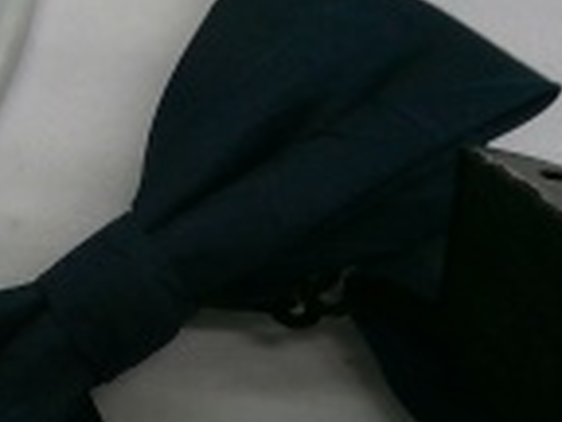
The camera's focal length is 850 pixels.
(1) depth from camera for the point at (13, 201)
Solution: approximately 13.0 centimeters
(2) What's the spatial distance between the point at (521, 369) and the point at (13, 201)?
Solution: approximately 7.8 centimeters
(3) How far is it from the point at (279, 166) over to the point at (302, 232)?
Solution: approximately 0.8 centimeters
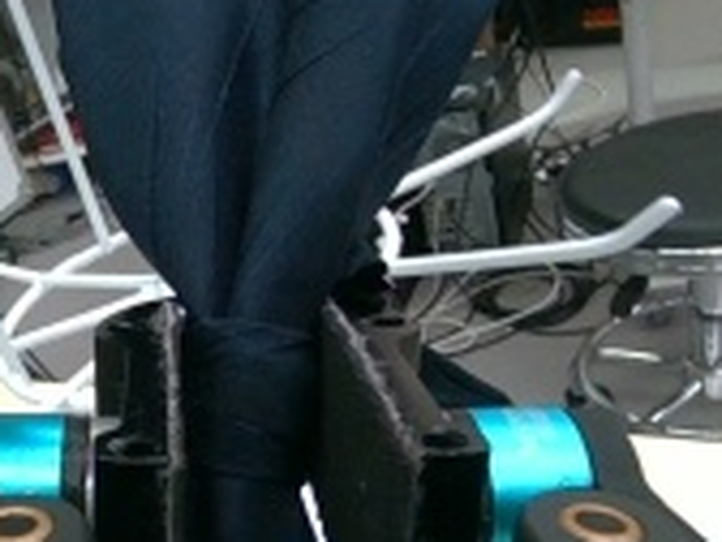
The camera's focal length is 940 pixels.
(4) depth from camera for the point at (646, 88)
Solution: approximately 176.4 centimeters
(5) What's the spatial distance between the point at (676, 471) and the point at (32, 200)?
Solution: approximately 264.8 centimeters
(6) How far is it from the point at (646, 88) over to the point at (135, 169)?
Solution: approximately 175.4 centimeters
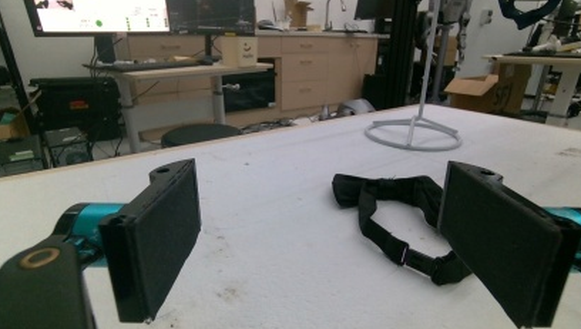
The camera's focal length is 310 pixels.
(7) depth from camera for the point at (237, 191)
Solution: approximately 29.7 centimeters
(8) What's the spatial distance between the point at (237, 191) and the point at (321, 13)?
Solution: approximately 335.3 centimeters
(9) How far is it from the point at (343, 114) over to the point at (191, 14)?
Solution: approximately 133.0 centimeters
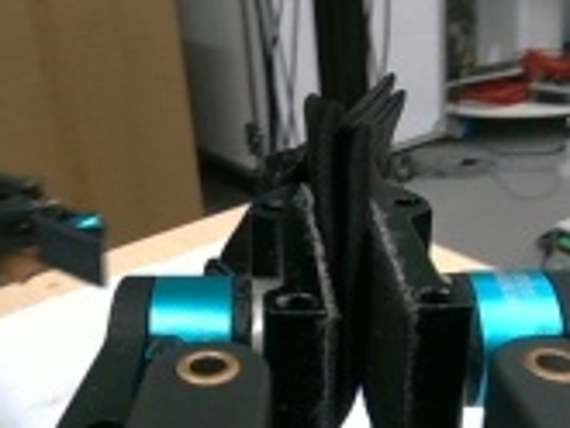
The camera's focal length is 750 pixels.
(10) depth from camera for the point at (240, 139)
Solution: approximately 244.8 centimeters
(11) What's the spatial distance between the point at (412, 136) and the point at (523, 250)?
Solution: approximately 72.5 centimeters
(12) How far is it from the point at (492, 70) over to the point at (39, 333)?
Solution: approximately 271.7 centimeters
